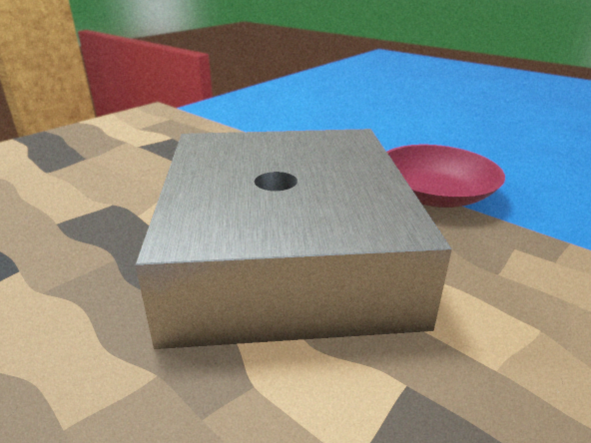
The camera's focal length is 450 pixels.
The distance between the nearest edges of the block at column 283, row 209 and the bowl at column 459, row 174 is 0.6 cm.
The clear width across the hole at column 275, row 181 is 2.5 cm.
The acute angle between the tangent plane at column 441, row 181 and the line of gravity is 89°.
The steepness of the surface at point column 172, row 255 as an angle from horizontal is 0°.
